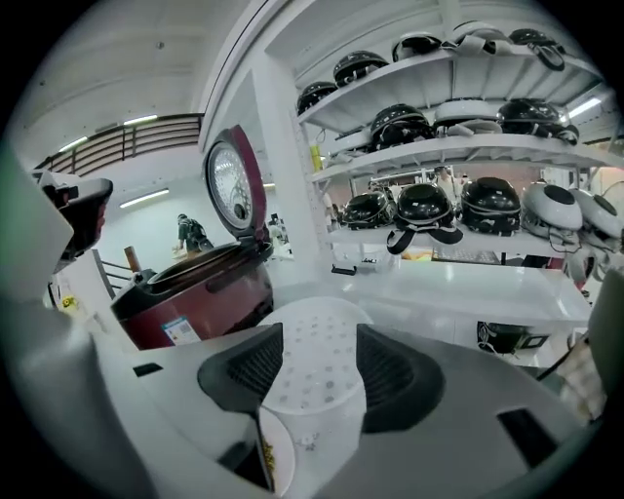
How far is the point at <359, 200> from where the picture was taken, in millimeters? 1015
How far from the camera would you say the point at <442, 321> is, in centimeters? 62.5
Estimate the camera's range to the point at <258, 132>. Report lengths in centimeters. 223.0
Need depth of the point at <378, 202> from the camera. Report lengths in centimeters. 99.0
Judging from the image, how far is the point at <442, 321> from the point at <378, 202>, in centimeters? 86.6
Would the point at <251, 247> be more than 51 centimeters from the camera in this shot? No
